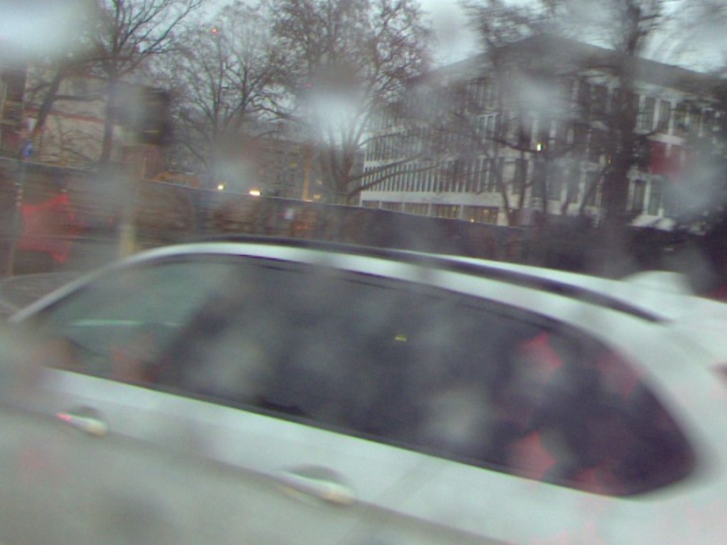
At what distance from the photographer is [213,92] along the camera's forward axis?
66179mm

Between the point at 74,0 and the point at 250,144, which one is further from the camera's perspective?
the point at 250,144

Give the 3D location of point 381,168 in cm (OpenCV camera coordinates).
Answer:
(156, -772, 6776)

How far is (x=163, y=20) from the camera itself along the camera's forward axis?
188 feet

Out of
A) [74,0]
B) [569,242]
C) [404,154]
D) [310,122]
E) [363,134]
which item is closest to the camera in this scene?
[569,242]

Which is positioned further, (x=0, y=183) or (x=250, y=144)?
(x=250, y=144)

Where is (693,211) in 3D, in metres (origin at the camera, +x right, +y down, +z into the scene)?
(9.86, -1.79, 24.81)

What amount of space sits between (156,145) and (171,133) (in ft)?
0.91

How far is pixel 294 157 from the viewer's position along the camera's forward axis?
1610 inches

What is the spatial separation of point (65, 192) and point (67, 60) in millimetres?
4602

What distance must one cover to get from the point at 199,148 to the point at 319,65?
16.6m

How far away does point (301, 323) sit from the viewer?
268cm

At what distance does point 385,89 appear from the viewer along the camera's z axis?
245 feet

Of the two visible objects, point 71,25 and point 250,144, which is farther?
point 250,144

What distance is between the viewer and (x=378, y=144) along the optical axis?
2489 inches

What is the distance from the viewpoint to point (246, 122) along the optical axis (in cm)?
6243

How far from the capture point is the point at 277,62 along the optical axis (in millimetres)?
60395

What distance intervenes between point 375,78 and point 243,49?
12630 mm

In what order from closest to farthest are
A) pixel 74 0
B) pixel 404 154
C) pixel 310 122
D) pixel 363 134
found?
pixel 74 0
pixel 310 122
pixel 404 154
pixel 363 134

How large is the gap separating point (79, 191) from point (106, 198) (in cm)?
92

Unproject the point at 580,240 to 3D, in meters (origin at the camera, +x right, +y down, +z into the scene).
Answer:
(5.95, -0.86, 23.31)

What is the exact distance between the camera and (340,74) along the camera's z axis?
2327 inches

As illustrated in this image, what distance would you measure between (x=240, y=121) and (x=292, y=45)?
6155 millimetres
